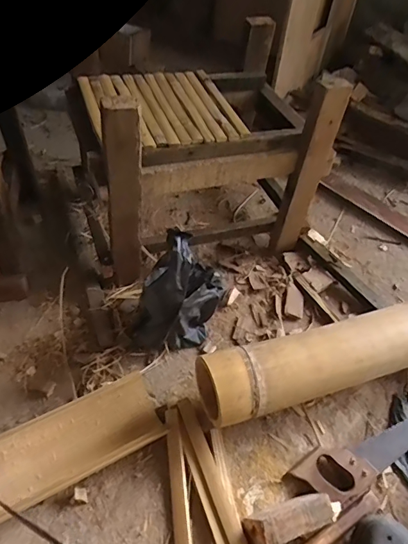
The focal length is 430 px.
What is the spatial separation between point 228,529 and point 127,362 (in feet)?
1.103

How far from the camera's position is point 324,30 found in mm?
1530

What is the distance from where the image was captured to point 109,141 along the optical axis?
678 millimetres

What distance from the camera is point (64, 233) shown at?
1031 mm

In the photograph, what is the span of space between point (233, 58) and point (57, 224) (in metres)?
0.970

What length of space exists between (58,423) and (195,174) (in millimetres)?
498

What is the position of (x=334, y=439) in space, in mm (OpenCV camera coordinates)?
(235, 303, 776)

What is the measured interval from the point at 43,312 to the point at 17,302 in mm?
61

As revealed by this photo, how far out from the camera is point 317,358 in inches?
28.19

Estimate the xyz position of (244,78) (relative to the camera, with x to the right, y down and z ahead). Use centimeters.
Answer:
(9.6, -45.5, 101.2)

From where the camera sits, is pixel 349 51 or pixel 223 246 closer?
pixel 223 246

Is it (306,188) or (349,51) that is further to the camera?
(349,51)

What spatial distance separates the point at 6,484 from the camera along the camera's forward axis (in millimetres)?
656

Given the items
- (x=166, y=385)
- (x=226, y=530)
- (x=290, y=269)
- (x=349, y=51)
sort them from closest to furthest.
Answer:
(x=226, y=530)
(x=166, y=385)
(x=290, y=269)
(x=349, y=51)

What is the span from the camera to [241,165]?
2.745ft

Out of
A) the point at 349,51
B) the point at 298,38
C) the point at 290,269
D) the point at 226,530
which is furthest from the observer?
the point at 349,51

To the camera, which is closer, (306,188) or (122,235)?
(122,235)

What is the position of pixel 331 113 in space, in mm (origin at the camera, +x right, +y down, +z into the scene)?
(232, -287, 780)

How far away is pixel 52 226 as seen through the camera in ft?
3.431

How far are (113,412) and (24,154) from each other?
2.146ft

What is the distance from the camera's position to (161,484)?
2.239ft

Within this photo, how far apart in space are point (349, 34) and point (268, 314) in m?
1.261

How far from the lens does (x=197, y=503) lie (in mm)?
662
